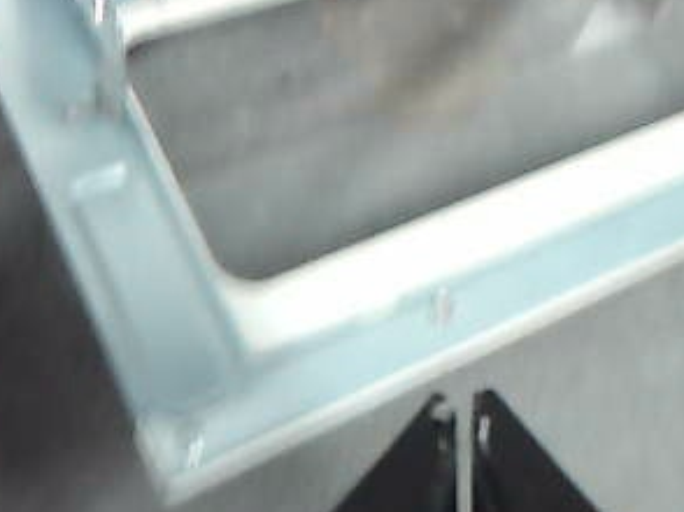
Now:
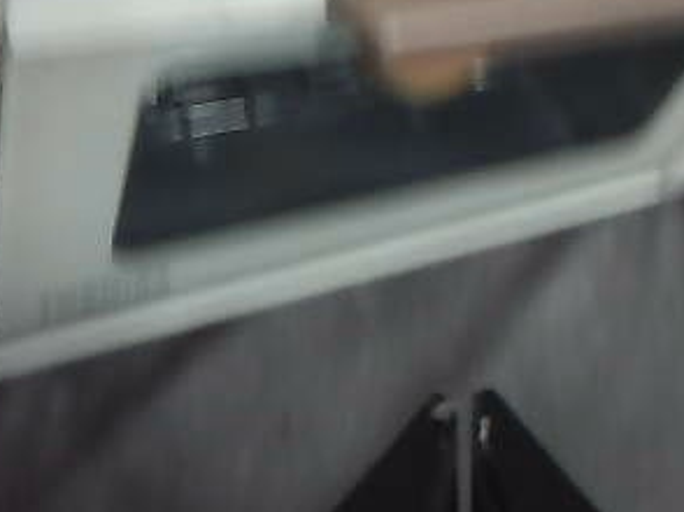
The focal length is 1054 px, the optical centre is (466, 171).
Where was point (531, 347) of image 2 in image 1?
[548, 3]
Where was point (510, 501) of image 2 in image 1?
on the gripper
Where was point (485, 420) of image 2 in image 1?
on the gripper
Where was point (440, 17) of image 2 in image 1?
out of view
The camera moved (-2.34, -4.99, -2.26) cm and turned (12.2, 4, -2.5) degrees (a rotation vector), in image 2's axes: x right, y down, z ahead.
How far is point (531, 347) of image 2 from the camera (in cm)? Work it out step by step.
Match in image 1: (548, 3)
Lens distortion: small
Corrected for the turn = (548, 3) rotated by (-12.2, -4, 2.5) degrees = (476, 231)
Parallax in y = 231 - 347 = -116 px
Pixels from centre = 231 - 171 = 60 px
Depth = (focal length * move down - pixels from centre * move ahead) / parallax = (1054 * (-4.99) - 60 * (-2.26)) / (-116) = (-5259.46 - (-135.6)) / (-116) = -5123.86 / (-116) = 44.2 cm
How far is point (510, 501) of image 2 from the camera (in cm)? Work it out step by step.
Match in image 1: it moves with the camera, so can't triangulate
Depth ~ 9.1 cm
